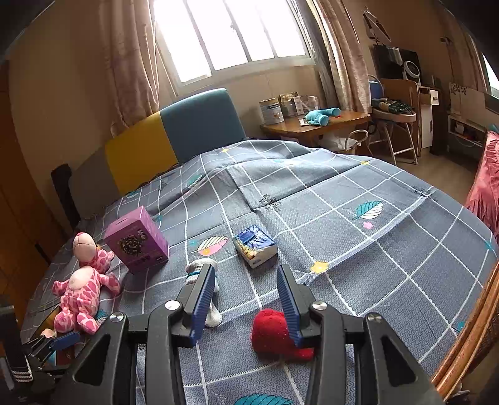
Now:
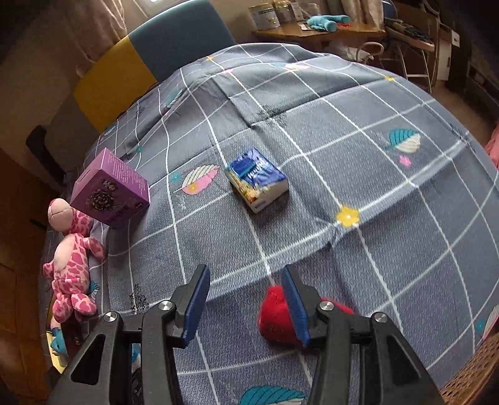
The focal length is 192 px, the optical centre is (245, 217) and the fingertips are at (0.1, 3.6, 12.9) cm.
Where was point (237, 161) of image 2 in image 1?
[242, 233]
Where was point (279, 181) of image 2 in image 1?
[271, 246]
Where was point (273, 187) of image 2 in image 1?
[266, 249]
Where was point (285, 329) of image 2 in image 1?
[274, 339]
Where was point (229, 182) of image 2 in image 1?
[234, 248]
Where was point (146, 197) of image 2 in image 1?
[166, 253]
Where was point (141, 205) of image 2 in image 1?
[161, 258]
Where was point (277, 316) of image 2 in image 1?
[267, 328]
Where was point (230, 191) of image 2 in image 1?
[235, 255]
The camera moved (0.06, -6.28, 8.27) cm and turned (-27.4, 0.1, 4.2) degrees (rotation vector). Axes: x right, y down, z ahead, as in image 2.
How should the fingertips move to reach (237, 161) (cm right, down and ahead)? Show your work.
Match in image 1: (242, 233)
Lens distortion: too large to triangulate
Depth ≈ 24.3 cm
Right of the camera ≈ -1.0 cm
Down from the camera ≈ -7.4 cm
From the fingertips = (right, down, depth) − fingertips = (-1.0, -7.4, 24.3) − (0.1, 3.6, 12.9) = (-1.1, -11.0, 11.4) cm
Would closing now pinch that exact spot? no
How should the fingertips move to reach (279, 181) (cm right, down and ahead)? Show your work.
Match in image 1: (271, 246)
Lens distortion: small
Without the rotation = (271, 246) rotated by (27.4, -0.1, -4.2) degrees = (270, 150)
Shift in y = 150 − 181 = -31 px
Pixels from centre = 150 − 217 = -67 px
Depth = (focal length × move down − pixels from centre × move ahead) ÷ shift = (192 × (-6.28) − (-67) × 8.27) ÷ (-31) = (-1205.76 − (-554.09)) ÷ (-31) = -651.67 ÷ (-31) = 21.0 cm
Right of the camera ≈ 3.9 cm
Down from the camera ≈ -4.1 cm
From the fingertips = (right, down, depth) − fingertips = (3.9, -4.1, 21.0) − (0.1, 3.6, 12.9) = (3.8, -7.7, 8.1) cm
Would closing now pinch that exact spot? no
